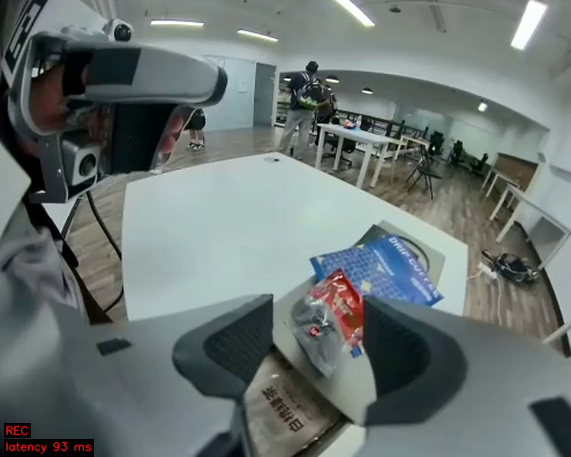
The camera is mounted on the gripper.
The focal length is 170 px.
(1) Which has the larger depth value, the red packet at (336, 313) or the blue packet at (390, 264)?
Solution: the blue packet
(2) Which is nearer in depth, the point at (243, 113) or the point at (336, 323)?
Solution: the point at (336, 323)
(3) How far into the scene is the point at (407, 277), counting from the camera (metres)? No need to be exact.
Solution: ~0.15 m
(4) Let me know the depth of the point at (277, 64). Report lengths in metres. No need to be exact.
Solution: ~4.55 m
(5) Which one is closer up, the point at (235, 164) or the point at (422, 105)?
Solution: the point at (235, 164)
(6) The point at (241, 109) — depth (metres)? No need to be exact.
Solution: ~5.00 m
